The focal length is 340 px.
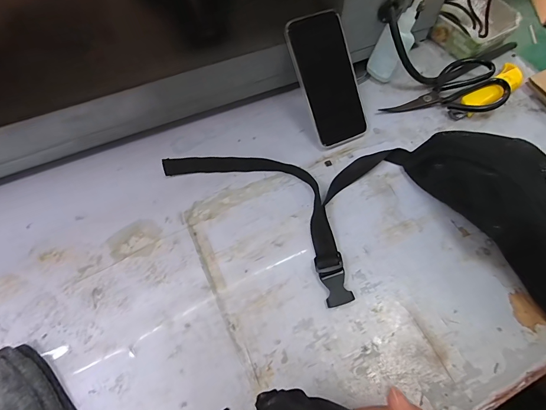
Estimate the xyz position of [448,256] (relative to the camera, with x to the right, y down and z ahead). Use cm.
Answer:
(21.3, 6.2, 39.2)

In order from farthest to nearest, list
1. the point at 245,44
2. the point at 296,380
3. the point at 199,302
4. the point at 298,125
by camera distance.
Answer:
the point at 298,125 > the point at 245,44 > the point at 199,302 > the point at 296,380

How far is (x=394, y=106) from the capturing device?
0.500 metres

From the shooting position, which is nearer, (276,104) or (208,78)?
(208,78)

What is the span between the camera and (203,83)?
0.455 m

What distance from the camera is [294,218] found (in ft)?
1.393

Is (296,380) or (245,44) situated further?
(245,44)

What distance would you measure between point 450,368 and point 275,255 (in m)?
0.222

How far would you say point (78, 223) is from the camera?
17.10 inches

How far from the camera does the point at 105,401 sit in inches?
13.63

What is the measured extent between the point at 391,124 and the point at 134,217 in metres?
0.373

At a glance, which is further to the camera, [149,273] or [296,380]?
[149,273]

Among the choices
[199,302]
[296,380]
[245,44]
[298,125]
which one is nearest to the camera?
[296,380]

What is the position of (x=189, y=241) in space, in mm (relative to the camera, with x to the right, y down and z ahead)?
(-98, 43, 417)

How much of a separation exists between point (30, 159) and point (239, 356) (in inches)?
13.84

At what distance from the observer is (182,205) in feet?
1.439

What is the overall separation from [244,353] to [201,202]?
188 mm

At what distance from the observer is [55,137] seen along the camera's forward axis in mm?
424

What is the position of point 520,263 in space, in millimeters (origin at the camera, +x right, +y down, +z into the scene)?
(278, 65, 355)

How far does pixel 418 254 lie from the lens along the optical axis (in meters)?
0.391

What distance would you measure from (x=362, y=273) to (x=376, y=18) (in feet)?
1.156

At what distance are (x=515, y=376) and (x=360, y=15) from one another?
46.6 centimetres

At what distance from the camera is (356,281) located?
38.4 centimetres
